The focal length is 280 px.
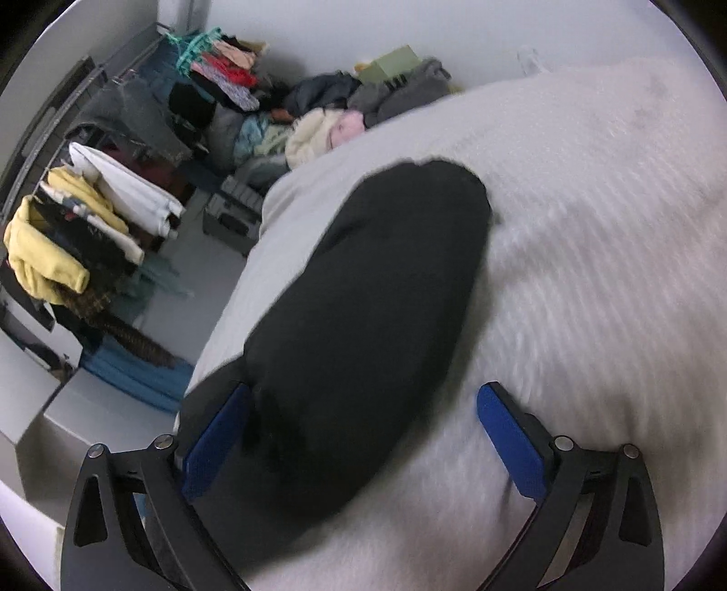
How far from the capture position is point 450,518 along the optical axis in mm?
93

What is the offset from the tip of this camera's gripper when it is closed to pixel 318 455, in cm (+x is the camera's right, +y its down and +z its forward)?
(-2.0, 3.3, -1.5)

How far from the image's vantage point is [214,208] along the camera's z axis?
134.6cm

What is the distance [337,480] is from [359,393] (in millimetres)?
46

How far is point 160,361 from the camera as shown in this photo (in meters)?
1.09

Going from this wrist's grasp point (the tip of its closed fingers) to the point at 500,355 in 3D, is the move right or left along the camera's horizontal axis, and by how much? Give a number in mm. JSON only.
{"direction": "right", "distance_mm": 66}

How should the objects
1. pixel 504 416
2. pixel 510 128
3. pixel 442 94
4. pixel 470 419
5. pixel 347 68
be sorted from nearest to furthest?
pixel 504 416 → pixel 470 419 → pixel 510 128 → pixel 442 94 → pixel 347 68

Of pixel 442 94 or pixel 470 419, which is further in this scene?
pixel 442 94

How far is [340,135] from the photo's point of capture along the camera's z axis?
1.13 meters

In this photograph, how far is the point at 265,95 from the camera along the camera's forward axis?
115.2cm

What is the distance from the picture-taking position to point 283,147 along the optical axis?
136.4 cm

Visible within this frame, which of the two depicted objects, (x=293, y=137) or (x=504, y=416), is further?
(x=293, y=137)

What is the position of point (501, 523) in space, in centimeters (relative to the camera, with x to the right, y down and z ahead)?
(5.8, 9.0, 7.7)

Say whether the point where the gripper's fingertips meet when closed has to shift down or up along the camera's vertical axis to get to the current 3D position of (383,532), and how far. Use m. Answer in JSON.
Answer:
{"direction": "down", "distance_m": 0.084}

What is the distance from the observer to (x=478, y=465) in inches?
3.92

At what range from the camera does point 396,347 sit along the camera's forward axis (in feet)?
0.42

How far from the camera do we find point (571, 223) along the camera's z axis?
0.391 ft

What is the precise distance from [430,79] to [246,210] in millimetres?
1168

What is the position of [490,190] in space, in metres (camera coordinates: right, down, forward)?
(0.097, -0.084, 0.179)

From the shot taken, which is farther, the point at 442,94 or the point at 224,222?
the point at 224,222

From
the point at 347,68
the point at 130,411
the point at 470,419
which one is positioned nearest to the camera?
the point at 470,419

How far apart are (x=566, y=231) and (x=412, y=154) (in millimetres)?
233

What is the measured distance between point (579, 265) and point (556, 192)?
2.33 inches

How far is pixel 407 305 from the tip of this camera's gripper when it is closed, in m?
0.04

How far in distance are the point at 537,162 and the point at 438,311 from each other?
5.62 inches

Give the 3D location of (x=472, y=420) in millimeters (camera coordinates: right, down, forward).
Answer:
(52, 54, 114)

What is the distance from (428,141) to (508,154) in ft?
0.46
